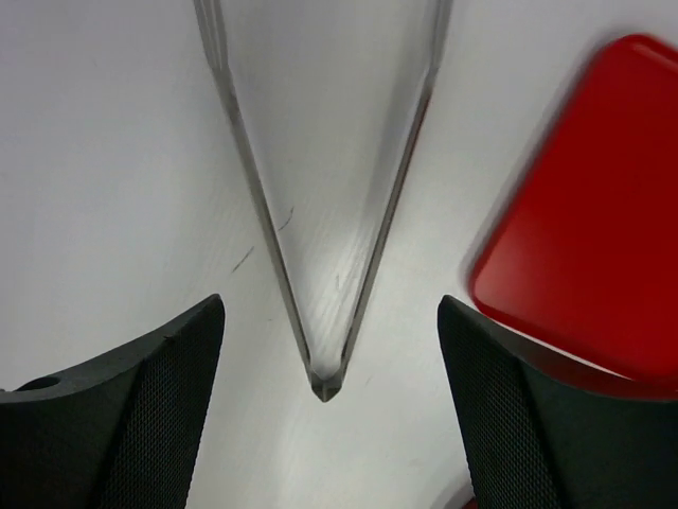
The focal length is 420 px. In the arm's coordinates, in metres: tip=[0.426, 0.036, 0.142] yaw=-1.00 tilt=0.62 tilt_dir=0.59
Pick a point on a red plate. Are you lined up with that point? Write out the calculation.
Red plate: pixel (575, 269)
Spot straight below the gripper: (334, 236)
Offset right in the picture ~ 0.158 m
Offset up in the picture ~ -0.022 m
Picture right, in the arm's axes = (cos(yaw), sin(yaw)) = (cos(-1.00), sin(-1.00)) = (0.540, -0.841)
Picture up, in the arm's axes = (-sin(yaw), cos(yaw)) = (0.841, 0.540)
Move = offset right * picture right + offset up * picture up = 0.158 * (0.540, -0.841) + (-0.022) * (0.841, 0.540) = (0.067, -0.145) m
New position = tip + move = (0.426, 0.036) + (0.067, -0.145) = (0.493, -0.109) m
Length of the move = sqrt(0.067**2 + (-0.145)**2) = 0.160 m
Lined up (within 0.02 m)? 0.160 >= 0.02, so no
